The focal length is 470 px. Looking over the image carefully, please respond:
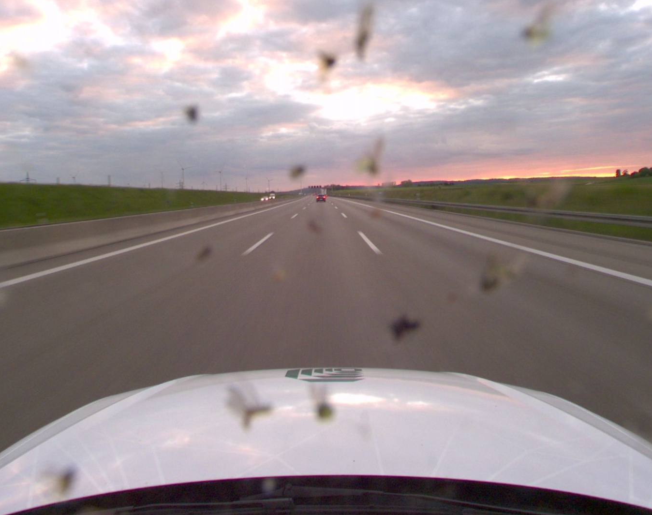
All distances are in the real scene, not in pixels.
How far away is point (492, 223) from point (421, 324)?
17.2m

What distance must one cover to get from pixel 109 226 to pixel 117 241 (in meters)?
0.59

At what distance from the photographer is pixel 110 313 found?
246 inches

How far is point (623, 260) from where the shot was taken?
32.6 ft

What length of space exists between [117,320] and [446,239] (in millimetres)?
11168

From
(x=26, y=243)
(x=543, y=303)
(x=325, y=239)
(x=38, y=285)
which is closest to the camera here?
(x=543, y=303)

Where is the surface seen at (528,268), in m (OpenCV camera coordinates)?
(3.90, 0.17, 9.23)

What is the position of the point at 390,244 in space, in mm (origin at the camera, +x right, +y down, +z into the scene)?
(1851, -421, 13761)

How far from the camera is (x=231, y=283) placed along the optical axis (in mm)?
8086

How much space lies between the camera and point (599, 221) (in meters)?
15.4

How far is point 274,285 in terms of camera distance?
7929mm

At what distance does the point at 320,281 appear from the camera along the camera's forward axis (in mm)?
8143

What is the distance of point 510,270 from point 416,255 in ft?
8.42

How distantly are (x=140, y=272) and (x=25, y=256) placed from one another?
3.47m

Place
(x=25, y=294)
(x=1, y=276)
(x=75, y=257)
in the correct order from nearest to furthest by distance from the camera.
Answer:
(x=25, y=294) → (x=1, y=276) → (x=75, y=257)

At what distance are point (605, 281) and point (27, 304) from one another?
882 centimetres

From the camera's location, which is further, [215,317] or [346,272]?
[346,272]

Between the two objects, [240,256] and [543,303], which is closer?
[543,303]

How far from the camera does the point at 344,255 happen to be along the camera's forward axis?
1157 centimetres

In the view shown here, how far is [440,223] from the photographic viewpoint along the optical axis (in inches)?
863

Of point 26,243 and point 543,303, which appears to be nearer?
point 543,303

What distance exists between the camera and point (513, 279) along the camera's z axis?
8130mm

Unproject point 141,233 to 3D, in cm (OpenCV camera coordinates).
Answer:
(-691, -92, 1746)
